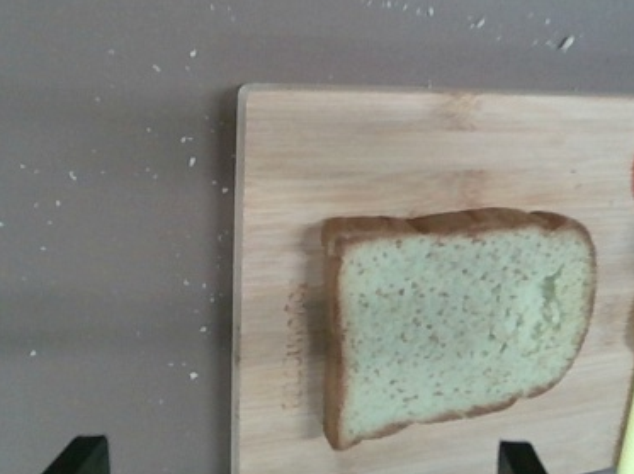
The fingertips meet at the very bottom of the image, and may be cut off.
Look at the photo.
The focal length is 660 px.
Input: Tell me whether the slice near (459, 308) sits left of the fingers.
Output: no
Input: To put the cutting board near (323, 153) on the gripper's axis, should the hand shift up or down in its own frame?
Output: It's up in the gripper's frame.
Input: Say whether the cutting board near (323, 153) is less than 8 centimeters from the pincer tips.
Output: no
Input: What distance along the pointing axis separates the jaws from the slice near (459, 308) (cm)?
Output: Looks like 14.9 centimeters.
